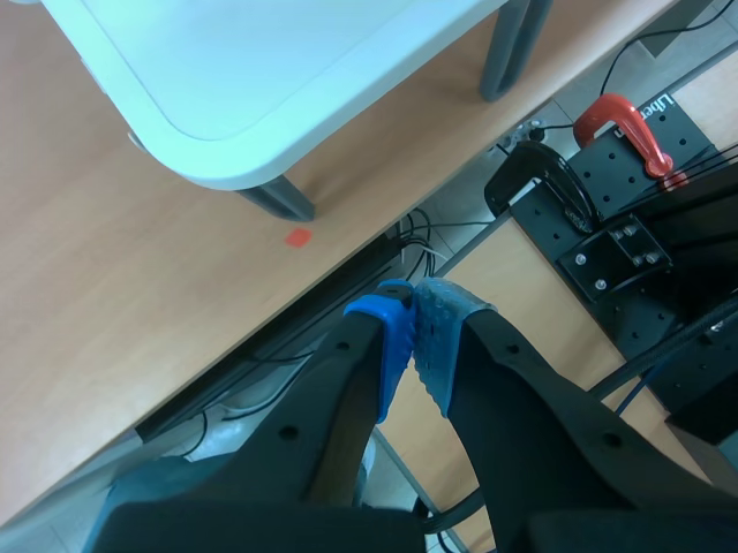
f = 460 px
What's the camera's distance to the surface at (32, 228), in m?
About 0.517m

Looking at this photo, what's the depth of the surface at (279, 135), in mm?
About 262mm

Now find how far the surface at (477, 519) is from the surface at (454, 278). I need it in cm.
About 24.5cm

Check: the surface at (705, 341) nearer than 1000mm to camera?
Yes

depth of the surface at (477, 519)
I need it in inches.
About 17.9in

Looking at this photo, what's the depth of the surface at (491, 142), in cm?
About 47.7cm

